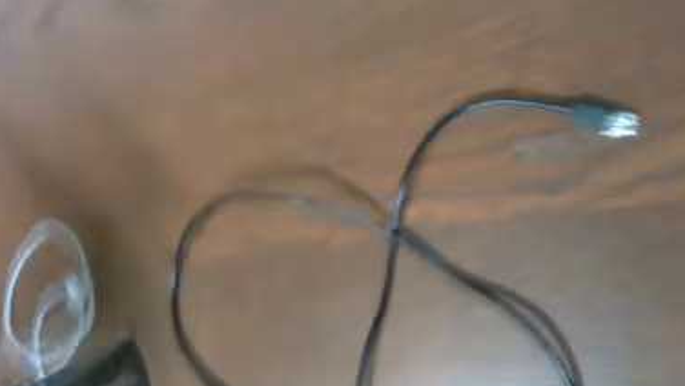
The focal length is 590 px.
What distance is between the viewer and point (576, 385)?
338mm

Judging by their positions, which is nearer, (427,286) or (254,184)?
(427,286)

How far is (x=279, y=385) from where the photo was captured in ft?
1.45

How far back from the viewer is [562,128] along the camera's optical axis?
35.5cm

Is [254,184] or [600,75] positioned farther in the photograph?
[254,184]

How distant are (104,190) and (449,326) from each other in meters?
0.34

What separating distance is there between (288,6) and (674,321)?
13.90 inches

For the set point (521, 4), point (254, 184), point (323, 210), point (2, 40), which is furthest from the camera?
point (2, 40)

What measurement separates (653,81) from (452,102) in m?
0.13

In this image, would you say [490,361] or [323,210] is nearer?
[490,361]

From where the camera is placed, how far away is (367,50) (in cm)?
43.0

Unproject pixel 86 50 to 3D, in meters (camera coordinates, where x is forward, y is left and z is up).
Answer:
(0.581, 0.235, 0.134)

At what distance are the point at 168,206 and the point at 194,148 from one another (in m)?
0.05

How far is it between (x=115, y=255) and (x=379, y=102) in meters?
0.27

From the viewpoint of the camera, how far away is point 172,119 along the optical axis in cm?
51.9

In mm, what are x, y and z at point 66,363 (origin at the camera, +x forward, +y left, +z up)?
(553, 237, -148)

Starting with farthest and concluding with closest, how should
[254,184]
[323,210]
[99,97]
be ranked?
[99,97] > [254,184] > [323,210]

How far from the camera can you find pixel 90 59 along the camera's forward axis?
0.58 meters

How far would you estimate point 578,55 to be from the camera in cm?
35.3

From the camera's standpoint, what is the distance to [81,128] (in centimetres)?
57.4

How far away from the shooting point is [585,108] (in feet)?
1.14

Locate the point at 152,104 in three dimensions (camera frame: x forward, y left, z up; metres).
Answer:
(0.532, 0.161, 0.077)

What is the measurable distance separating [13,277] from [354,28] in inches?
16.05
